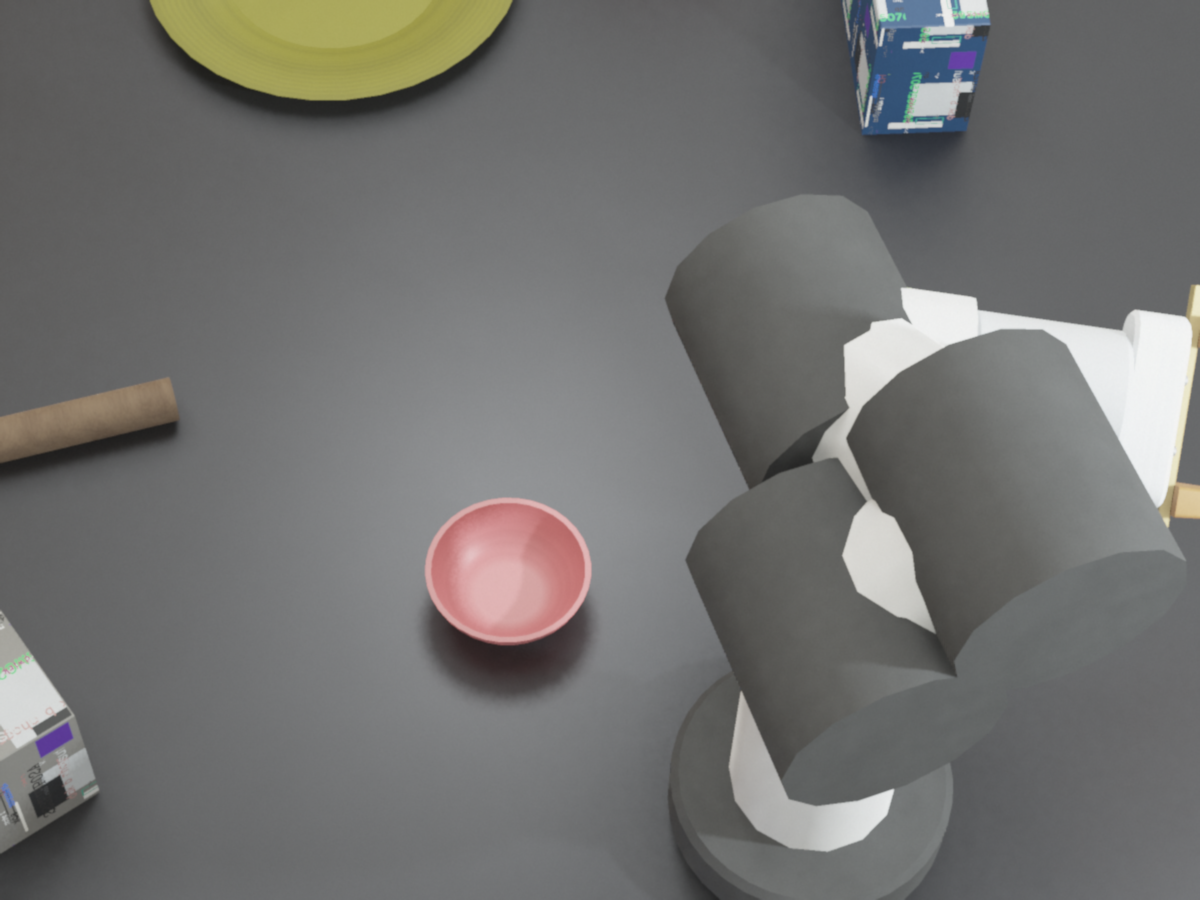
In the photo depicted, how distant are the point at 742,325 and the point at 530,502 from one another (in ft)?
0.785

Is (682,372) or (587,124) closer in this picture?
(682,372)

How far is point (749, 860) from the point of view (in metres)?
1.288

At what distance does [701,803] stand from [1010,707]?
0.187 meters

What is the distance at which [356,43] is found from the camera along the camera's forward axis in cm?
160.6

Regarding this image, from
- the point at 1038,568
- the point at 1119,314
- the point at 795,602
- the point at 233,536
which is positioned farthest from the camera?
the point at 1119,314

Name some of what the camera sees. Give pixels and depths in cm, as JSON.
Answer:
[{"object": "bowl", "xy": [508, 571], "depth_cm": 140.8}]

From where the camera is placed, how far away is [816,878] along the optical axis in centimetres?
128.4

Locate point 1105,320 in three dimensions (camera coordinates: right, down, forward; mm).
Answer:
(296, -76, 1513)

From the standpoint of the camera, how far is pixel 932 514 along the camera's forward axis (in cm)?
110.5

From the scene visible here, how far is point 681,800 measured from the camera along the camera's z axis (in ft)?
4.283

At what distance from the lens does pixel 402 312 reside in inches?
59.17

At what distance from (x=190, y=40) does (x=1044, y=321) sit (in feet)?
2.020

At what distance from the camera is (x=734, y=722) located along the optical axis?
1329mm

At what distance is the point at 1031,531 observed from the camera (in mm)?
1077

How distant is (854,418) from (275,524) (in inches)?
15.64

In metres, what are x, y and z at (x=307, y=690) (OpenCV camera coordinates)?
(-0.155, 0.128, 1.371)

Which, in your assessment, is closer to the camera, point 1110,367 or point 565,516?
point 1110,367
